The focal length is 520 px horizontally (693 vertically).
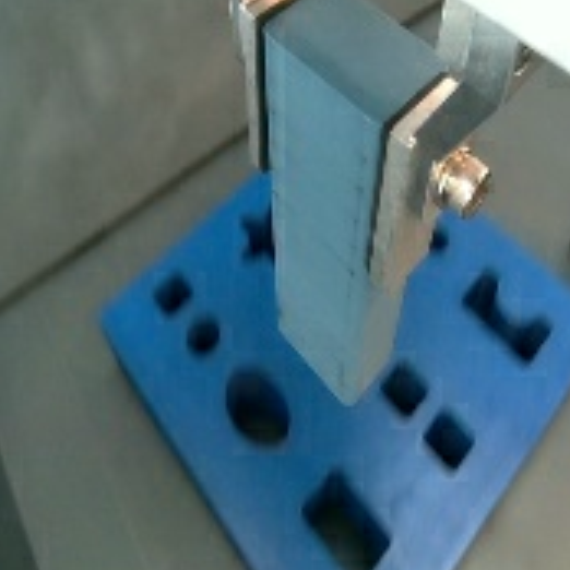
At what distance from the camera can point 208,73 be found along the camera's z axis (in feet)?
1.460

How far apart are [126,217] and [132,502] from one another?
183 mm

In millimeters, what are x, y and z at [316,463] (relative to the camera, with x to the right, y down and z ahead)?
(17, 73, 276)

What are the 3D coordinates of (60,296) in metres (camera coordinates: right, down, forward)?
(-0.172, 0.007, 0.397)

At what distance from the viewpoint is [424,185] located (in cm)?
11.8

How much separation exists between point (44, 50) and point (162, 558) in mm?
289

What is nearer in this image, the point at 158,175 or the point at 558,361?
the point at 558,361

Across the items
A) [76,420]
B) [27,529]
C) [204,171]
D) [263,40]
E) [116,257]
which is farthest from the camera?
[204,171]

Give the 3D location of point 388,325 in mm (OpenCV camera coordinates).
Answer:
(34, 10, 170)

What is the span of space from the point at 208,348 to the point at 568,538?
0.785 feet

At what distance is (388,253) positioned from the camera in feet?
0.417

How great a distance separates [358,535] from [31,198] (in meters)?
0.301

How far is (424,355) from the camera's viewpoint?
30.1cm

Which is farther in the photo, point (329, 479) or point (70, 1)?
point (70, 1)

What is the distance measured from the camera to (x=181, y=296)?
35.2 cm

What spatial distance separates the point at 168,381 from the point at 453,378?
16.6 centimetres

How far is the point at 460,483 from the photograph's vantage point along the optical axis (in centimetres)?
26.6

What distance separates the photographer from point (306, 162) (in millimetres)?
140

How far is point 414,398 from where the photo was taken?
1.014ft

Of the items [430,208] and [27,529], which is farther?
[27,529]

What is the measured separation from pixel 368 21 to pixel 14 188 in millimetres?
342

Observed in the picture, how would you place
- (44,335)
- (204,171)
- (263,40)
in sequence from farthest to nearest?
1. (204,171)
2. (44,335)
3. (263,40)

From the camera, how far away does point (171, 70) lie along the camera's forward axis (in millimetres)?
432
